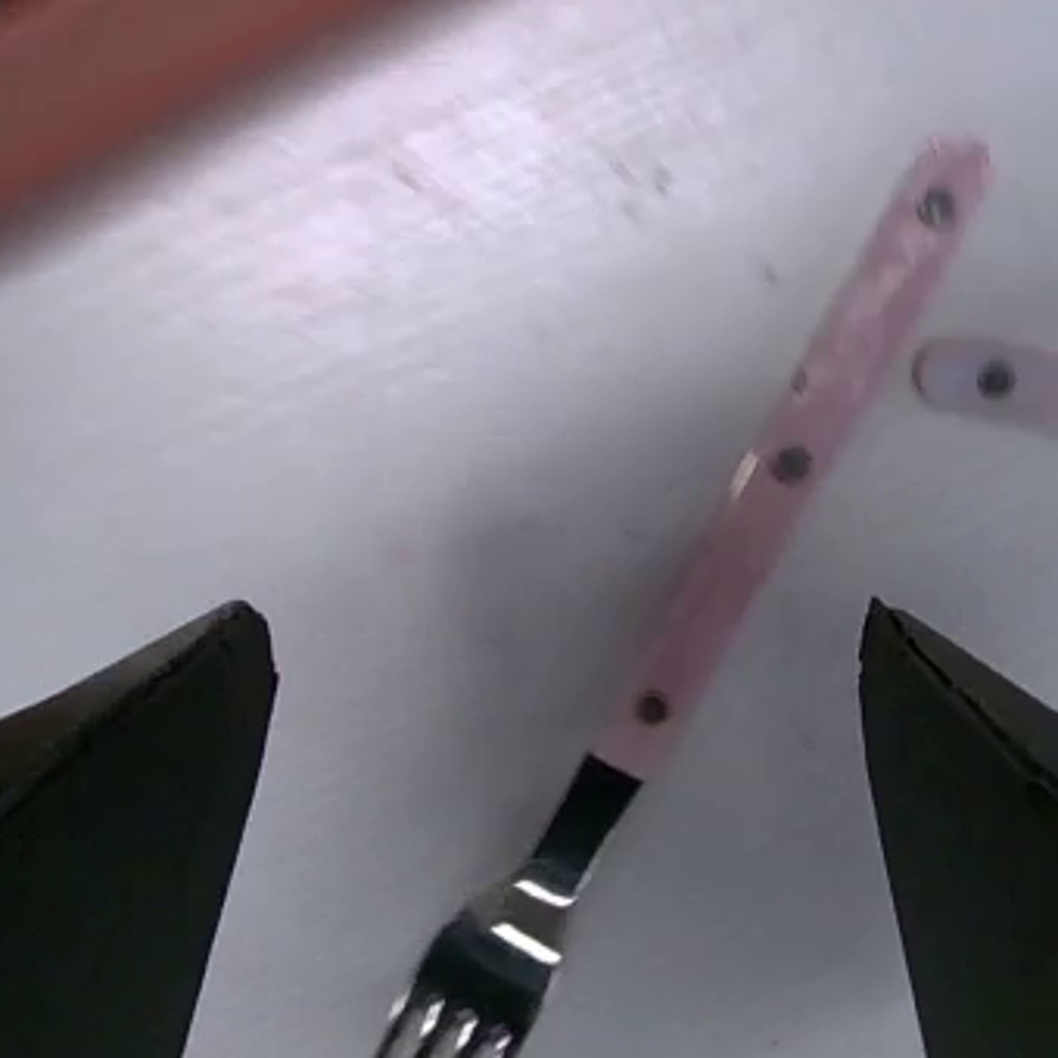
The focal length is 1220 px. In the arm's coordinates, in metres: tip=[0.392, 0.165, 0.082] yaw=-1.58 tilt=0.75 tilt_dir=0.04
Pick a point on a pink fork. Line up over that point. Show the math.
Pink fork: pixel (742, 549)
Going straight down, the gripper lands at: (598, 550)
Gap right in the image ≈ 0.025 m
Gap up in the image ≈ 0.000 m
Image right, in the arm's axes = (cos(yaw), sin(yaw)) = (cos(-1.58), sin(-1.58)) = (-0.009, -1.000)
Image up, in the arm's axes = (-sin(yaw), cos(yaw)) = (1.000, -0.009)
Move = gap right · image right + gap up · image up = 0.025 · (-0.009, -1.000) + 0.000 · (1.000, -0.009) = (0.000, -0.025) m
Goal = tip + move = (0.392, 0.165) + (0.000, -0.025) = (0.392, 0.140) m
Length of the move = √(0.000² + (-0.025)²) = 0.025 m
Already lined up (within 0.02 m)? 0.025 ≥ 0.02, so no
